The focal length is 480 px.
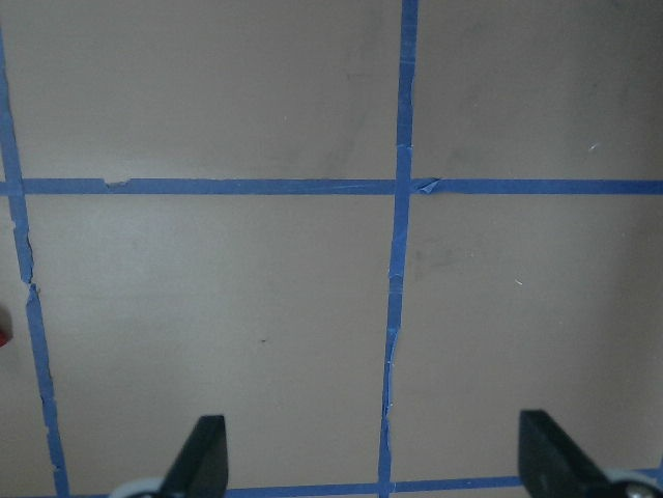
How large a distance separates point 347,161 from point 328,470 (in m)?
0.234

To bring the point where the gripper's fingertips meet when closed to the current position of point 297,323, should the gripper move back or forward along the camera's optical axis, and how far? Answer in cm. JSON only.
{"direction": "forward", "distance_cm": 17.3}

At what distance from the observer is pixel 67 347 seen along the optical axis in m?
0.324

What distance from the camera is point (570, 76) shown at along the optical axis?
30.2cm

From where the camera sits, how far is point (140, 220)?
305 millimetres

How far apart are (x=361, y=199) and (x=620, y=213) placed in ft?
0.590

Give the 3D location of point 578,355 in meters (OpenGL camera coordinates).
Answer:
(0.183, -0.078, -0.358)

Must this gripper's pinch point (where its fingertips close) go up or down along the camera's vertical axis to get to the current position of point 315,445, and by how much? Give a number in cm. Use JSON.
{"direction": "down", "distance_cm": 8.9}

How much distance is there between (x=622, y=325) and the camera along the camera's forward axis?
35.4 centimetres

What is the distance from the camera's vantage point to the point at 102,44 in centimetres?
27.6

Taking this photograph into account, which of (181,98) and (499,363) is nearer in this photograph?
(181,98)

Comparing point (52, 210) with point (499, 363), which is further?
point (499, 363)

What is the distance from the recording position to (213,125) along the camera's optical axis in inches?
11.55

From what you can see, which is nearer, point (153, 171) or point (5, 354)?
point (153, 171)

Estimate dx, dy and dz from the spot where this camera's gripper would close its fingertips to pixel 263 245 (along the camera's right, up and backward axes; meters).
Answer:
(-0.058, 0.061, -0.156)

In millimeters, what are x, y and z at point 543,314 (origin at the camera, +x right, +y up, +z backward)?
(151, -46, -346)

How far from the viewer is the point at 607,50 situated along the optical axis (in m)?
0.299

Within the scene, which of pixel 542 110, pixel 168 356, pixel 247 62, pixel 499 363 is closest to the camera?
pixel 247 62

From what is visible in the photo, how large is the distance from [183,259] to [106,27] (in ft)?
0.470

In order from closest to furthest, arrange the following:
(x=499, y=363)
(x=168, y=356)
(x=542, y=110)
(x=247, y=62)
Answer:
(x=247, y=62), (x=542, y=110), (x=168, y=356), (x=499, y=363)

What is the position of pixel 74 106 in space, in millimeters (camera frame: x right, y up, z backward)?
(-153, 86, -284)

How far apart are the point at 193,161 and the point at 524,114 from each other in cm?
21.1

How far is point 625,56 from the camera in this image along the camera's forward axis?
0.301 metres

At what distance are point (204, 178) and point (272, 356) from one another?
0.428ft

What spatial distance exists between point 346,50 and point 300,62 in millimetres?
28

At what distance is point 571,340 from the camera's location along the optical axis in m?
0.354

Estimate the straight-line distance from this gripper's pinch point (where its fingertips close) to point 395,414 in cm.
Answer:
21.2
